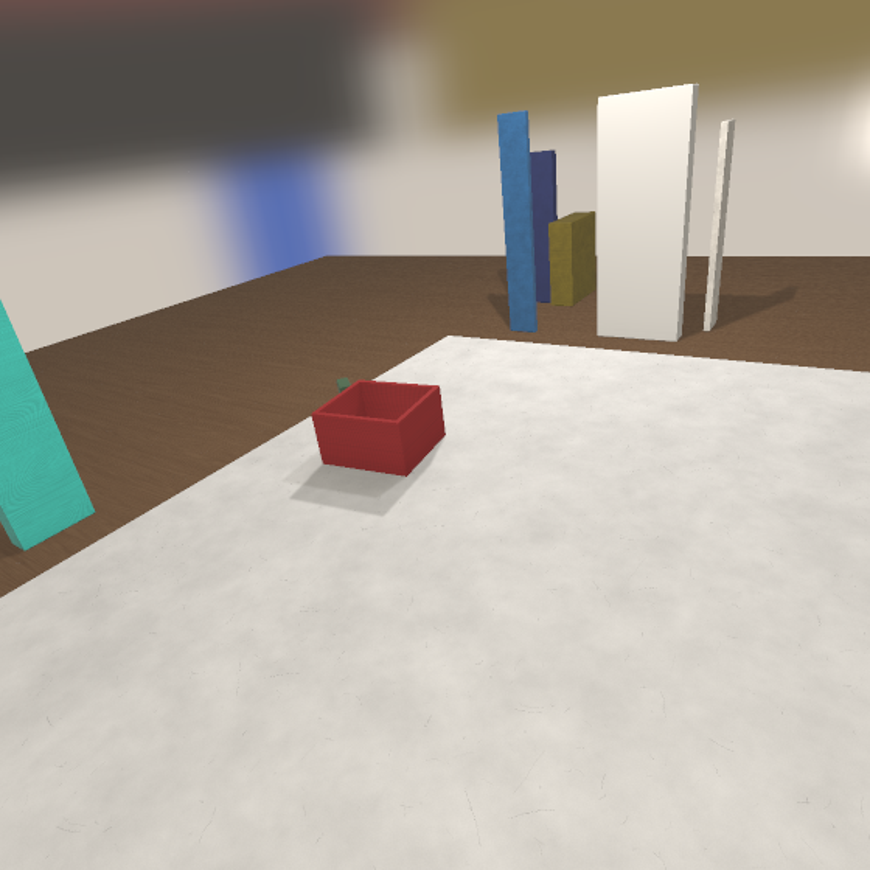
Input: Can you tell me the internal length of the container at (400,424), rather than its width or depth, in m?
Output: 0.12 m
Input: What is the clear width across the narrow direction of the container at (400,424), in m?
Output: 0.11 m
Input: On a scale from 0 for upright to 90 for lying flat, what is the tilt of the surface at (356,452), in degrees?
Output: 0°
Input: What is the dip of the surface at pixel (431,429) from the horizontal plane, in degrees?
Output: 90°
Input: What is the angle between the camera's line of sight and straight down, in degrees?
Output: 63°
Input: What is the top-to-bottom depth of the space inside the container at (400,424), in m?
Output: 0.07 m
